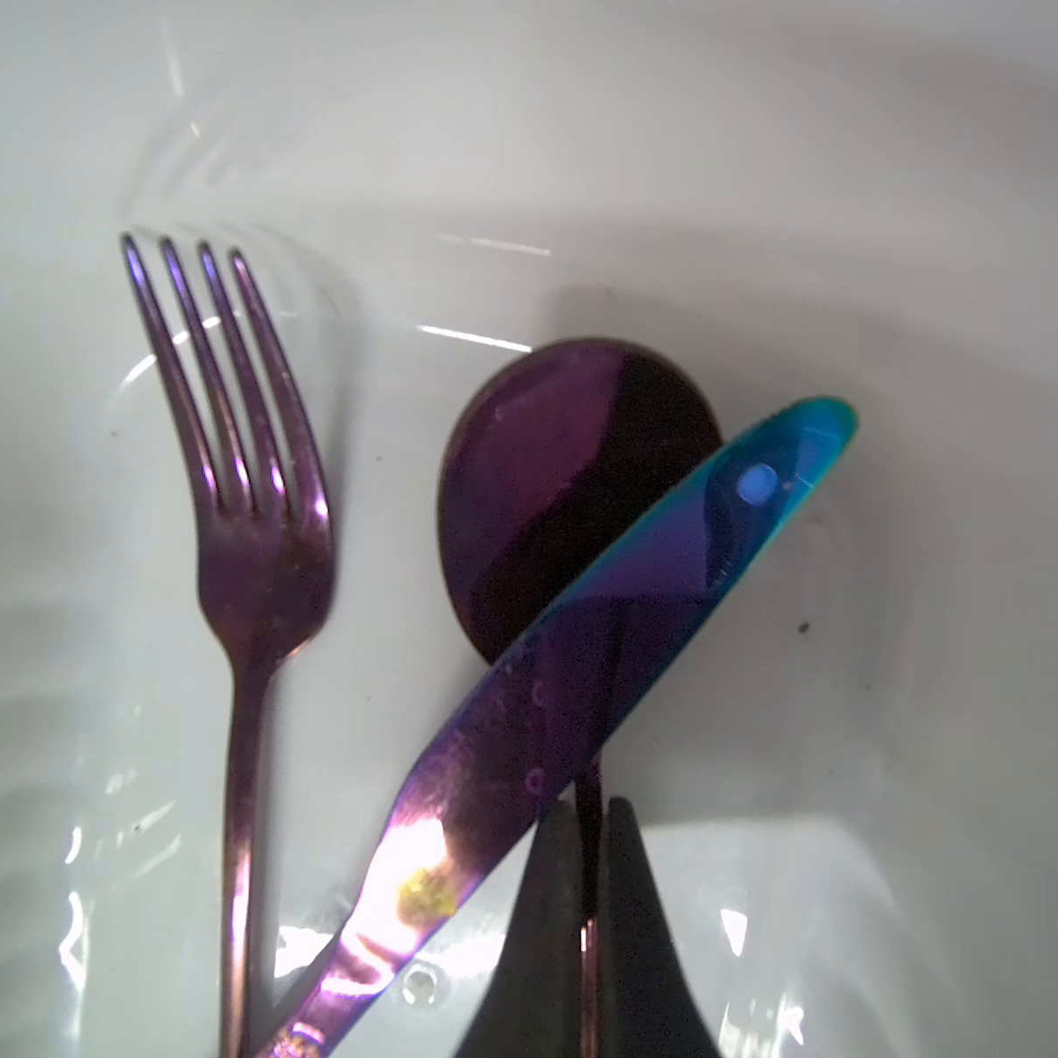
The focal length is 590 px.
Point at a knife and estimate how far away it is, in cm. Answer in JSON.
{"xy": [571, 677], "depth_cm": 8.3}
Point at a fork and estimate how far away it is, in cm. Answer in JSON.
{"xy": [260, 504], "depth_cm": 9.2}
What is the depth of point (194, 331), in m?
0.091
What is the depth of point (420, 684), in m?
0.100
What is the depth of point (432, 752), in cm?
8.9
